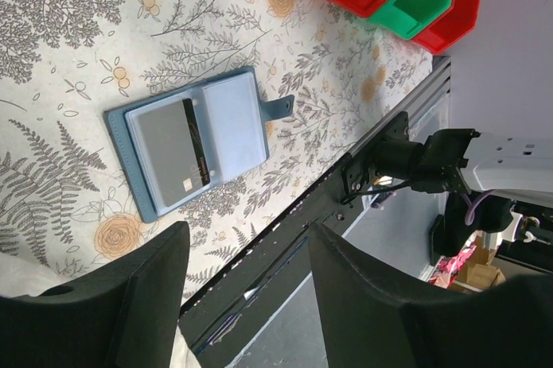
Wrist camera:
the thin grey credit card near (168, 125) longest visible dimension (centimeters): 8.4
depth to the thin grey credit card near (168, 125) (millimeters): 289
